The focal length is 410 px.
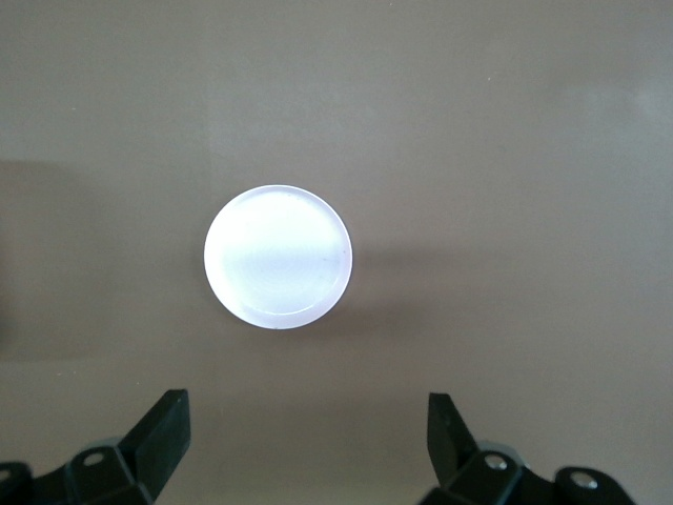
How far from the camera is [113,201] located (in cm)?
50.4

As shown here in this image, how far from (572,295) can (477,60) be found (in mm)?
339

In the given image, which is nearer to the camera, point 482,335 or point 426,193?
point 426,193

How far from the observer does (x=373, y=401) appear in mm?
573

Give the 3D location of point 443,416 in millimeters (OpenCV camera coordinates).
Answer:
(33, 52, 130)

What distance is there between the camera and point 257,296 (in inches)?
21.00

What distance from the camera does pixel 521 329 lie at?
1.857 ft

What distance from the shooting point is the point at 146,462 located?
0.382ft

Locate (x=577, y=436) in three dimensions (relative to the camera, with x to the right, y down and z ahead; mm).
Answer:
(356, 271, 601)

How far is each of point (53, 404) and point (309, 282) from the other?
38.9 cm

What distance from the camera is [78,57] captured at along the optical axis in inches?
18.61

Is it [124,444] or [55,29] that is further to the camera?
[55,29]

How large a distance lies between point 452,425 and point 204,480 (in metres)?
0.580

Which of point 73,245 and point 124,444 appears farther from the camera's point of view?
point 73,245

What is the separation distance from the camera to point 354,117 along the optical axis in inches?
19.78

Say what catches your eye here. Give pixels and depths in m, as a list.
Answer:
- pink plate (279,258): 0.528 m

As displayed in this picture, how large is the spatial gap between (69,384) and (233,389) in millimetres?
220

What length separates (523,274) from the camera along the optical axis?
0.552m
